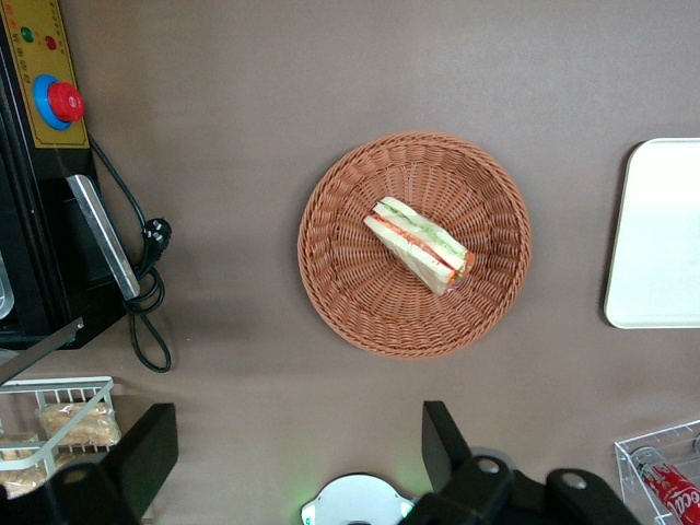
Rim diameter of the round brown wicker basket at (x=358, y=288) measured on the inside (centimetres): 27.4
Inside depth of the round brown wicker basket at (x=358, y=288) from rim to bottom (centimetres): 4.6
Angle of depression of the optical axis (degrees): 75
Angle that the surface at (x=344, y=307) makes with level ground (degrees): 55
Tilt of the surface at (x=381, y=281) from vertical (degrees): 88
